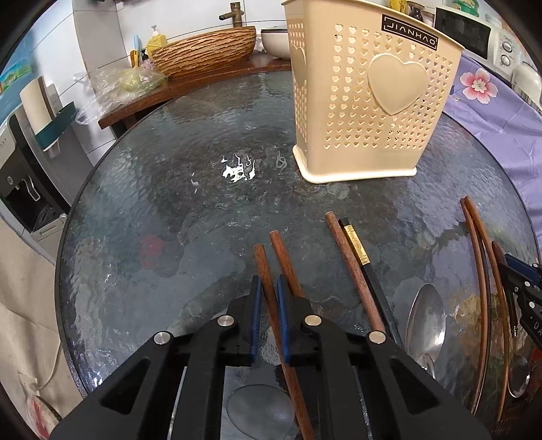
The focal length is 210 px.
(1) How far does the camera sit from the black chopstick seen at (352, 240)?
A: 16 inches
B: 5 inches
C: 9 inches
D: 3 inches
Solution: B
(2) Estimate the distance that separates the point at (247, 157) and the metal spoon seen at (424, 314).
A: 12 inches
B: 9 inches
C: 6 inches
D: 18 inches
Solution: B
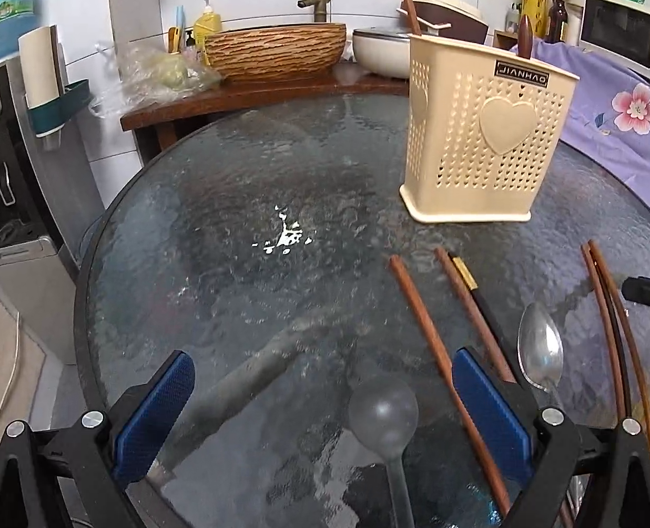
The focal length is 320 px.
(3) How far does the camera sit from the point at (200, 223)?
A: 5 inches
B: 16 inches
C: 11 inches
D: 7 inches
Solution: C
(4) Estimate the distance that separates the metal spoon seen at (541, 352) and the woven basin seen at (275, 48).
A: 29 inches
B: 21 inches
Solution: A
